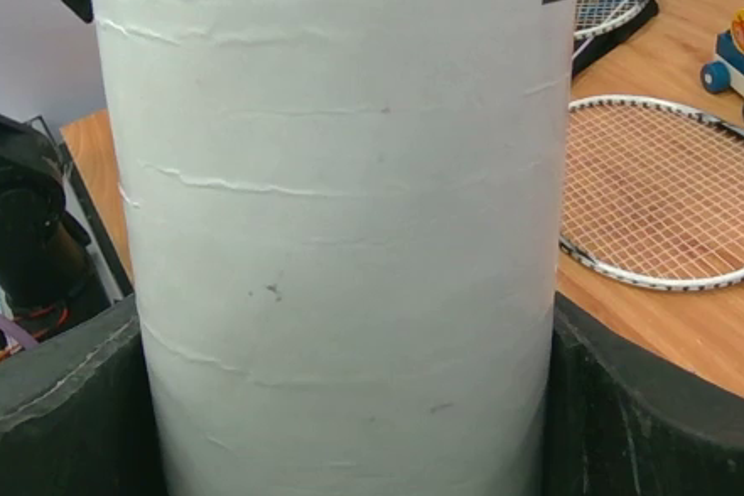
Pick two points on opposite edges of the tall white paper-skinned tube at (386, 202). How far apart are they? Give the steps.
Real size ≈ 5.1 cm
Edge pixels: (127, 202), (559, 202)
Size in the image = 559 − 127 = 432 px
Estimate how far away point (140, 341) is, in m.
0.106
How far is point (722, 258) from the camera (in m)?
0.509
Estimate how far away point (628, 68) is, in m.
0.711
